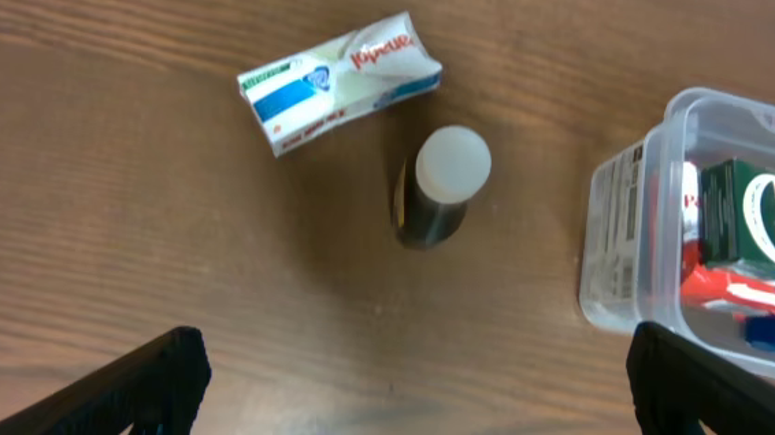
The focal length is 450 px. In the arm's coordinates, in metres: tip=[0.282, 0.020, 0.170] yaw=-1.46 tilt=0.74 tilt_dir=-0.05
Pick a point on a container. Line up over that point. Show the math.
Container: pixel (719, 126)
Where the gripper would land: (360, 325)
Gap right in the picture ≈ 0.186 m
Gap up in the picture ≈ 0.105 m
Picture right, in the arm's axes = (cos(yaw), sin(yaw)) = (cos(-1.46), sin(-1.46)) = (0.111, -0.994)
Picture up, in the arm's axes = (-sin(yaw), cos(yaw)) = (0.994, 0.111)
Move = gap right × picture right + gap up × picture up = 0.186 × (0.111, -0.994) + 0.105 × (0.994, 0.111) = (0.125, -0.173) m
Target = tip + move = (0.282, 0.020) + (0.125, -0.173) = (0.407, -0.153) m
Length of the move = √(0.125² + (-0.173)²) = 0.213 m
Already lined up (within 0.02 m)? 0.213 ≥ 0.02, so no
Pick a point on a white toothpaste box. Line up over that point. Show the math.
White toothpaste box: pixel (338, 81)
Where the gripper would land: (360, 325)
Gap right in the picture ≈ -0.019 m
Gap up in the picture ≈ 0.142 m
Picture right, in the arm's axes = (cos(yaw), sin(yaw)) = (cos(-1.46), sin(-1.46)) = (0.111, -0.994)
Picture up, in the arm's axes = (-sin(yaw), cos(yaw)) = (0.994, 0.111)
Move = gap right × picture right + gap up × picture up = -0.019 × (0.111, -0.994) + 0.142 × (0.994, 0.111) = (0.139, 0.035) m
Target = tip + move = (0.282, 0.020) + (0.139, 0.035) = (0.421, 0.055) m
Length of the move = √(0.139² + 0.035²) = 0.143 m
Already lined up (within 0.02 m)? 0.143 ≥ 0.02, so no
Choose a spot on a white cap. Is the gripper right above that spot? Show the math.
White cap: pixel (453, 159)
Where the gripper would land: (360, 325)
Gap right in the picture ≈ 0.031 m
Gap up in the picture ≈ 0.068 m
Picture right, in the arm's axes = (cos(yaw), sin(yaw)) = (cos(-1.46), sin(-1.46)) = (0.111, -0.994)
Picture up, in the arm's axes = (-sin(yaw), cos(yaw)) = (0.994, 0.111)
Move = gap right × picture right + gap up × picture up = 0.031 × (0.111, -0.994) + 0.068 × (0.994, 0.111) = (0.071, -0.023) m
Target = tip + move = (0.282, 0.020) + (0.071, -0.023) = (0.353, -0.003) m
Length of the move = √(0.071² + (-0.023)²) = 0.075 m
Lined up (within 0.02 m)? 0.075 ≥ 0.02, so no
